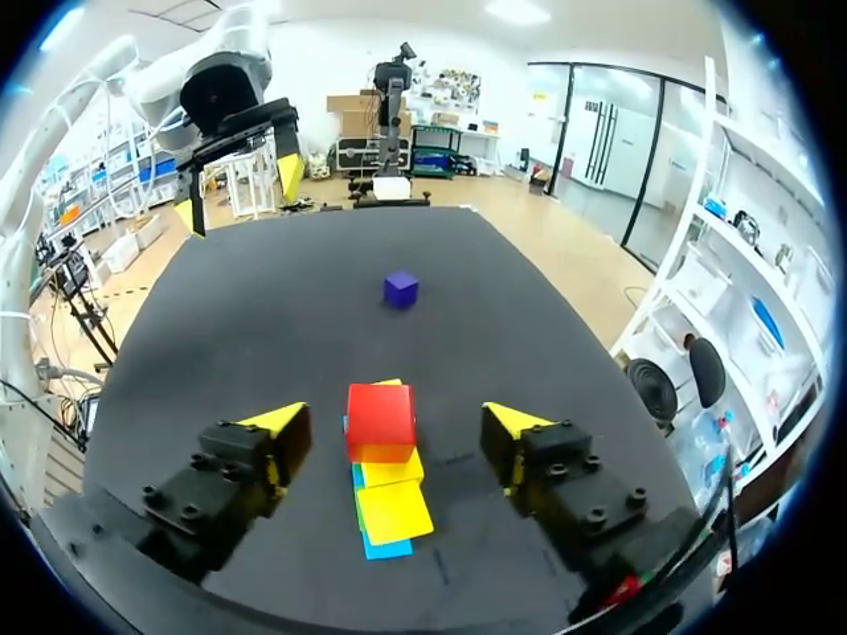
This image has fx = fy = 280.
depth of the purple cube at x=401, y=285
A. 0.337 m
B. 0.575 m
A
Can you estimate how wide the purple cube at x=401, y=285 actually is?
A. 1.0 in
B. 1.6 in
B
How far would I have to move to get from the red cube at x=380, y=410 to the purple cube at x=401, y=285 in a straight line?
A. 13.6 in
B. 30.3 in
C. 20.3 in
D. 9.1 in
D
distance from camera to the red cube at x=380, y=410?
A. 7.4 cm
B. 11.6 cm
B
